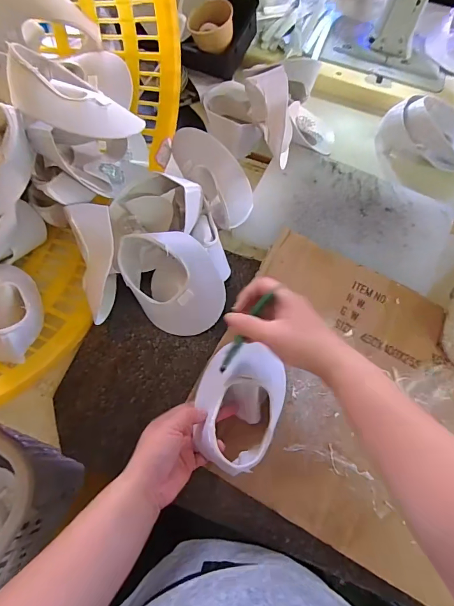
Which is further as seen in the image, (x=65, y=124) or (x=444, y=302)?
(x=444, y=302)

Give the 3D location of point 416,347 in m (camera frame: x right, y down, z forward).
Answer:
(0.254, 0.060, 0.490)

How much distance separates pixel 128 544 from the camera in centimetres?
33.6

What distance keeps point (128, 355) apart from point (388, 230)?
42.1cm

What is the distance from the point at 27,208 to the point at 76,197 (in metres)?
0.080

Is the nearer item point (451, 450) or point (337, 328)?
point (451, 450)

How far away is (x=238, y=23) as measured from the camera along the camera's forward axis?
1.998 ft

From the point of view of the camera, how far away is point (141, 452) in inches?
14.72

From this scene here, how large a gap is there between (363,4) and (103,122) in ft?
2.391

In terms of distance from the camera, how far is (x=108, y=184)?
516 millimetres

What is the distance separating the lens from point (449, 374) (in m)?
0.475

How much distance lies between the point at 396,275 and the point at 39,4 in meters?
0.602

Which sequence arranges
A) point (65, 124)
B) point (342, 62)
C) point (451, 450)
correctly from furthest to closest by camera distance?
point (342, 62)
point (65, 124)
point (451, 450)

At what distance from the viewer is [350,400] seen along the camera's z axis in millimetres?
328

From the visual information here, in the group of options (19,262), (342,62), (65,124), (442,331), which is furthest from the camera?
(342,62)

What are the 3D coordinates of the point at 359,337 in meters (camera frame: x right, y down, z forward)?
(0.177, 0.046, 0.489)

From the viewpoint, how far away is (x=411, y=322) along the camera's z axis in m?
0.503

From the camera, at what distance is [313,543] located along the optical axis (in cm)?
43.2

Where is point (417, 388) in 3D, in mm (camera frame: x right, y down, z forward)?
(245, 110, 468)

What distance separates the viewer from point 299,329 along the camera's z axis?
350 millimetres

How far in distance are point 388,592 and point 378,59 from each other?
834mm

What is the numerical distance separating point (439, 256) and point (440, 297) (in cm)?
7.0

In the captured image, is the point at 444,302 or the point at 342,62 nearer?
the point at 444,302
